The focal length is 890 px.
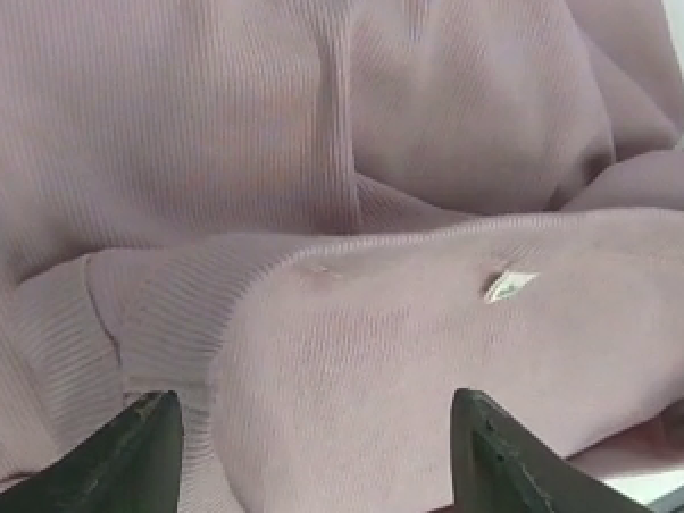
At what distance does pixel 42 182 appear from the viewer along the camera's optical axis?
19.6 centimetres

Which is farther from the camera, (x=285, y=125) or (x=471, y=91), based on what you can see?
(x=471, y=91)

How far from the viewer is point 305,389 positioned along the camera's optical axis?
0.754 feet

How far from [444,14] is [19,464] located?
0.514ft

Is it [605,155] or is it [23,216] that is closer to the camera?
[23,216]

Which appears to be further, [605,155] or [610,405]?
[610,405]

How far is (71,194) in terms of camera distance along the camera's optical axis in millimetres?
200

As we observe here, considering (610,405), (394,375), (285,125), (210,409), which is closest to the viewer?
(210,409)

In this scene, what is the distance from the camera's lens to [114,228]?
0.677 feet

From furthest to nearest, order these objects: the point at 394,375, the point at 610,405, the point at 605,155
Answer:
the point at 610,405 → the point at 605,155 → the point at 394,375

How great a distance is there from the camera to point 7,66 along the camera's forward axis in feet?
0.61

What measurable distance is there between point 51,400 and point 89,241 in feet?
0.12

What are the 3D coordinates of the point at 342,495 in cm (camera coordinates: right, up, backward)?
(0.0, -6.9, -25.2)

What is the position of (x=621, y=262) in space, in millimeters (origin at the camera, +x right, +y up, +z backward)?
(80, -2, -259)

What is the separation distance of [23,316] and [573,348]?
16.5 centimetres

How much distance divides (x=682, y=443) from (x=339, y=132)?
0.602 feet

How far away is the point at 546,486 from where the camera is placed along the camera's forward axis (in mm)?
101

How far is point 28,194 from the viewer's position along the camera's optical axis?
0.20m

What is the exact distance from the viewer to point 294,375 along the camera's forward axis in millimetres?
226

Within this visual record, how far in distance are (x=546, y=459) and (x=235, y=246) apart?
0.09 metres

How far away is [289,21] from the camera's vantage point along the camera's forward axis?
0.21 m

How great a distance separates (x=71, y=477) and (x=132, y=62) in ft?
0.39

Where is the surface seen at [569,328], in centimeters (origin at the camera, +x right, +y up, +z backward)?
(6.8, -2.2, -27.0)
